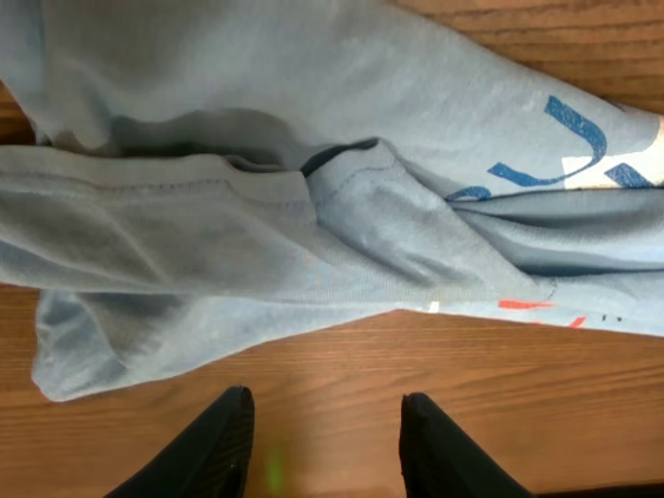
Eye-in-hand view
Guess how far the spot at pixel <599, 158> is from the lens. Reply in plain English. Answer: Its depth is about 16.2 centimetres.
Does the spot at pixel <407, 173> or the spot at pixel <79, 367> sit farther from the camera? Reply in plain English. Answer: It would be the spot at pixel <79, 367>.
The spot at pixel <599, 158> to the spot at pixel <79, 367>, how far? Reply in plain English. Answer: Best guess: 22.7 centimetres.
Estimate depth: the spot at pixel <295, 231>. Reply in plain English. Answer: That's 16.2 centimetres.
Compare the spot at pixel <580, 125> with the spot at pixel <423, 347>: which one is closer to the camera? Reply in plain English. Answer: The spot at pixel <580, 125> is closer to the camera.
